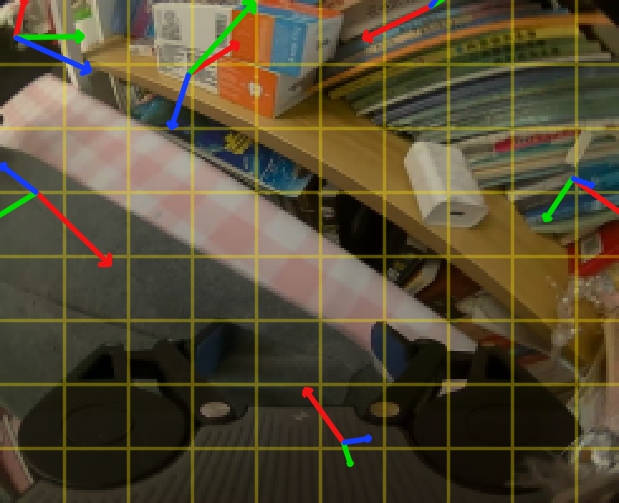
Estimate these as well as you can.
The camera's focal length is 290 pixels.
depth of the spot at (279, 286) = 0.177 m
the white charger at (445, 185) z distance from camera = 0.148 m
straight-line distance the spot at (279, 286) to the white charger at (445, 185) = 0.117 m
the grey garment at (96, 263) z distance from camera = 0.153 m
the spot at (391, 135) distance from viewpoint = 0.198 m
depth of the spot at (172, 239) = 0.170 m
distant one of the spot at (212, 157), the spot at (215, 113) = The spot at (212, 157)
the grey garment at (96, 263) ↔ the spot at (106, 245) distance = 0.014 m
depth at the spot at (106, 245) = 0.159 m
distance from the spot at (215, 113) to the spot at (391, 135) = 0.137 m
